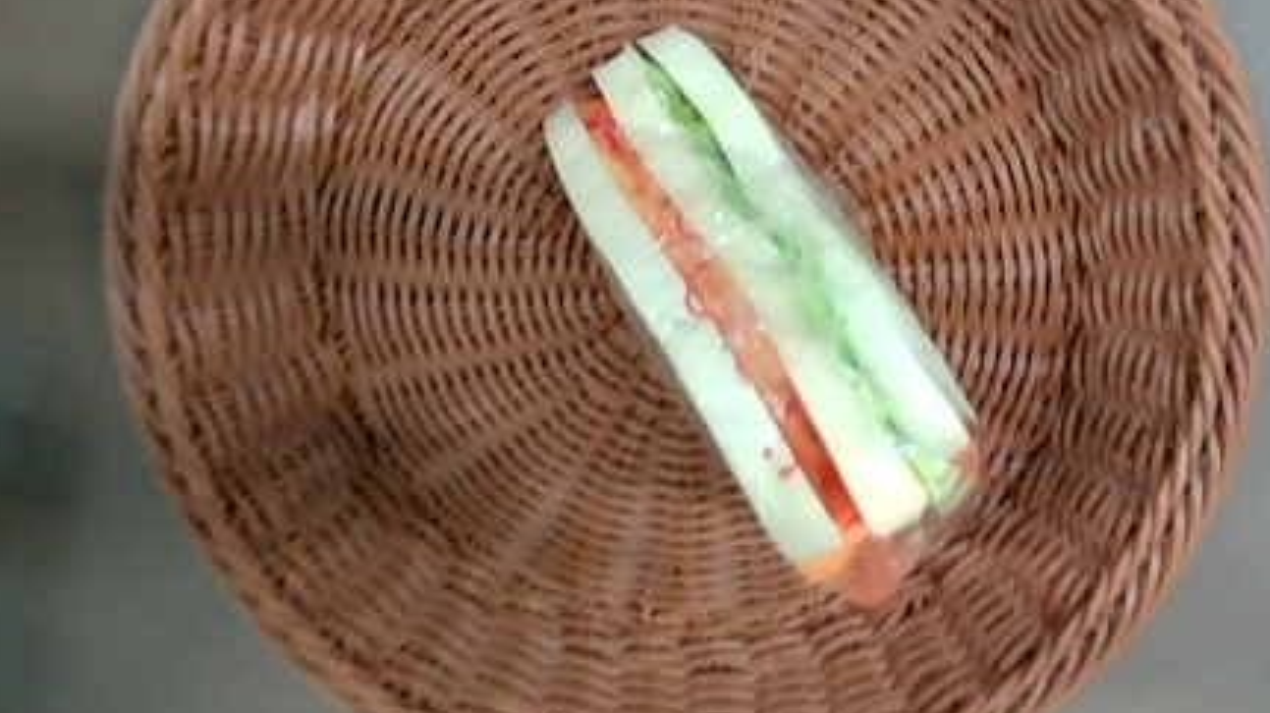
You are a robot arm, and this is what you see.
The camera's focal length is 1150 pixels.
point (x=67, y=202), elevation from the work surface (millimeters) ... 0
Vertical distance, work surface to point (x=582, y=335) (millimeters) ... 15
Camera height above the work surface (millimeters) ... 337
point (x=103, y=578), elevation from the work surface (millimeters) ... 0
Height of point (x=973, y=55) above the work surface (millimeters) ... 16
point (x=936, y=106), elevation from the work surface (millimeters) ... 17
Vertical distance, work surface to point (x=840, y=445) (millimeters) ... 124
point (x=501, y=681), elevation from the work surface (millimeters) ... 36
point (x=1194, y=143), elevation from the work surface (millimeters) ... 59
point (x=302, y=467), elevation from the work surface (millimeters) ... 28
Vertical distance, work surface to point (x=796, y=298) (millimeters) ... 102
